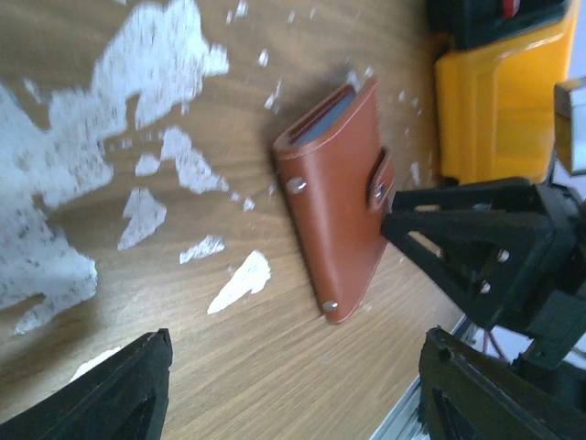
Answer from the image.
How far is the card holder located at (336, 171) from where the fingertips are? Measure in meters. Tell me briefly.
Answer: About 0.082 m.
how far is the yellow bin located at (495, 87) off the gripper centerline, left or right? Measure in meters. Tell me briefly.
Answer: Looks like 0.142 m to the right.
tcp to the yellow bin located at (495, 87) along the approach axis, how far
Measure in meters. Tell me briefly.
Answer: Approximately 0.195 m.
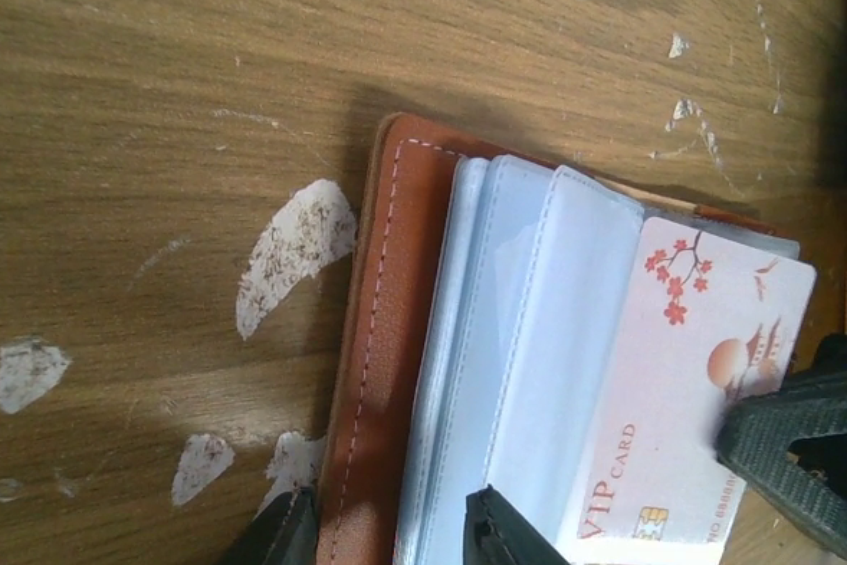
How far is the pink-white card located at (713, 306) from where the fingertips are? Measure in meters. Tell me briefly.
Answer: About 0.096 m.
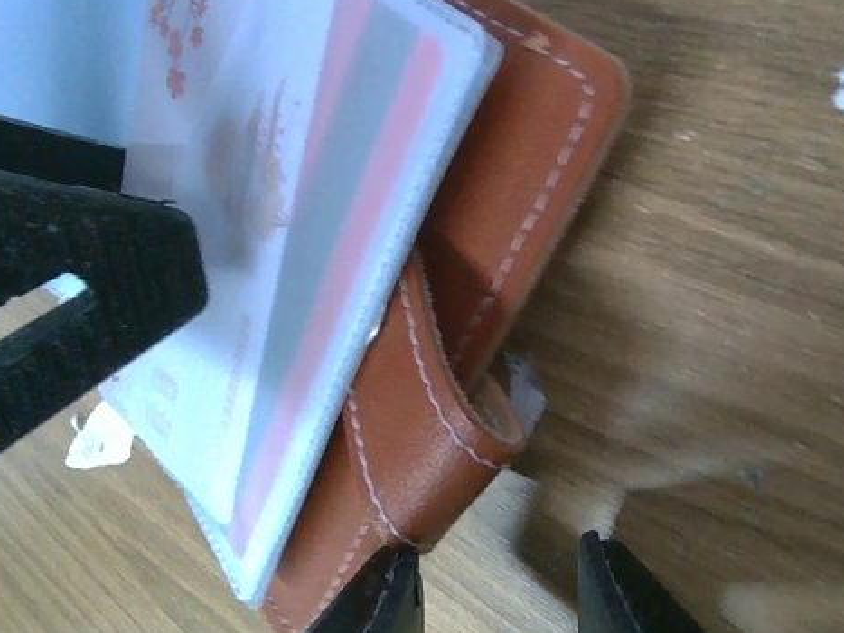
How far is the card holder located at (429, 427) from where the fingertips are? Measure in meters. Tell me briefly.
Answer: About 0.026 m.
